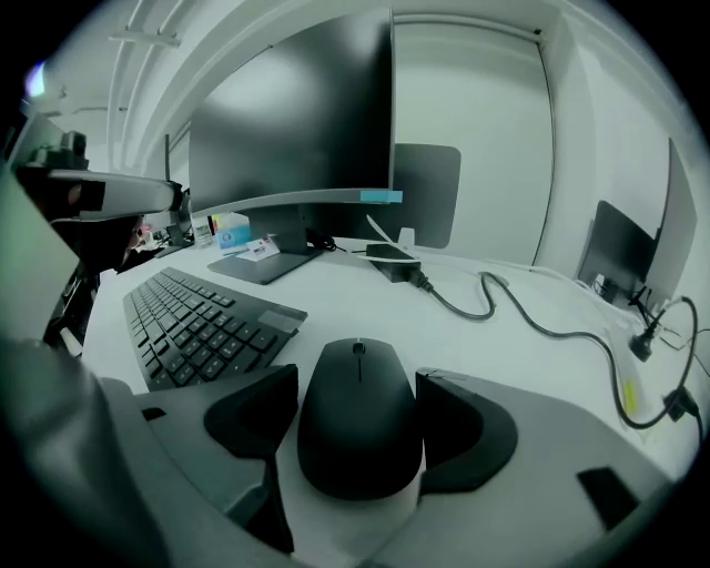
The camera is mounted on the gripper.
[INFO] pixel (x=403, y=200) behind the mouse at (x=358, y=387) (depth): 0.263m
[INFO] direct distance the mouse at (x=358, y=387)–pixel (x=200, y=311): 0.176m
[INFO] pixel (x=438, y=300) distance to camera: 0.200m
